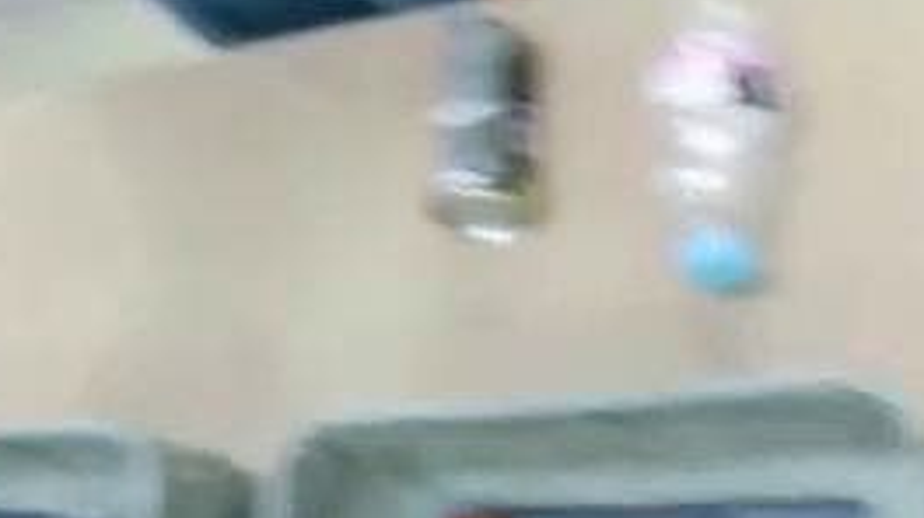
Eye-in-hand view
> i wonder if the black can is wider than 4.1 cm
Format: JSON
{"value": true}
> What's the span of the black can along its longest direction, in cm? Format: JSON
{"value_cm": 11.9}
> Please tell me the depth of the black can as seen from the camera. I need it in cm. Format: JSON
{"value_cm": 64.8}
